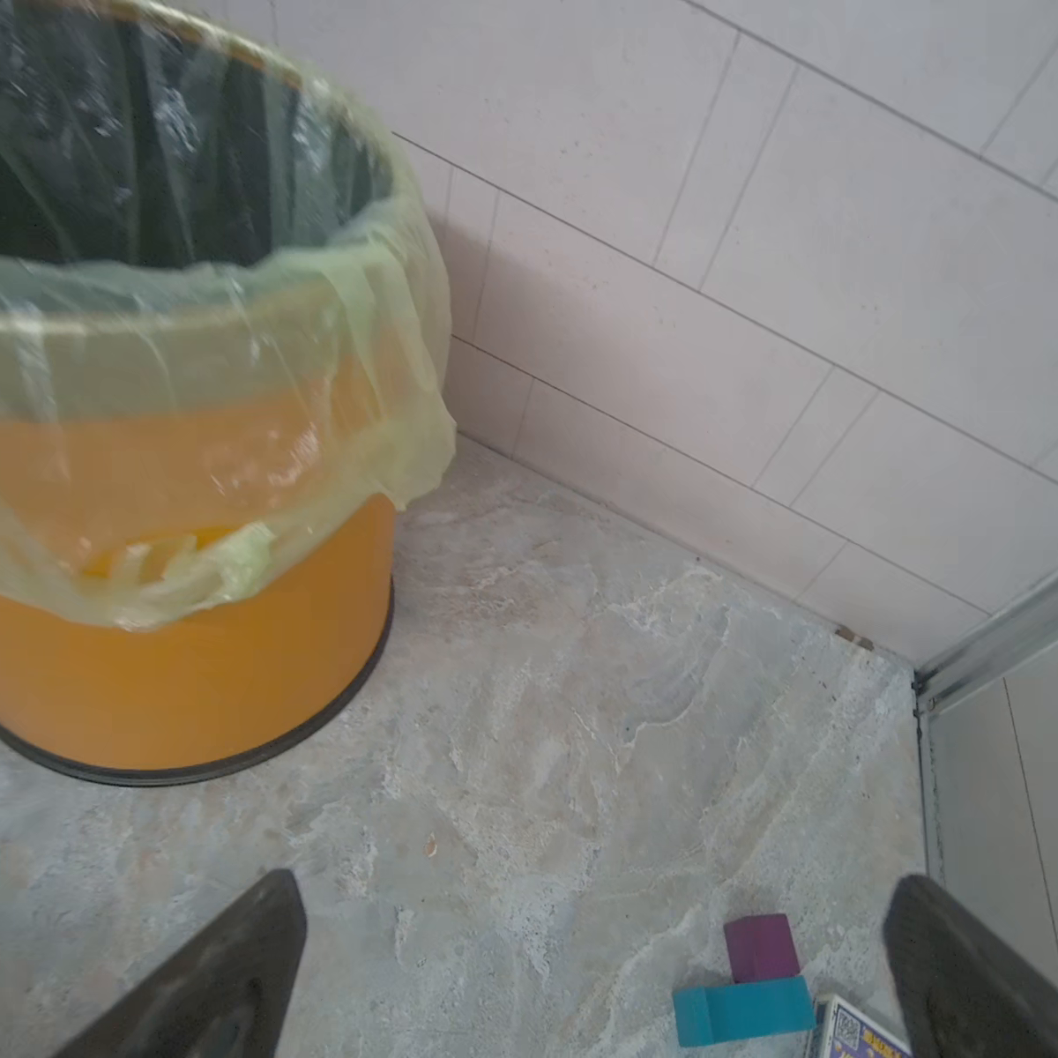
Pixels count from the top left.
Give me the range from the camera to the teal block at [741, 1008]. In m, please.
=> Around 0.339 m.
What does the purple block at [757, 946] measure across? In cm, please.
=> Around 4.0 cm.
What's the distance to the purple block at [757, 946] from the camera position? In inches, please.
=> Around 13.9 in.
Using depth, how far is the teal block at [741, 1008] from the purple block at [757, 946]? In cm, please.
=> Around 3.1 cm.
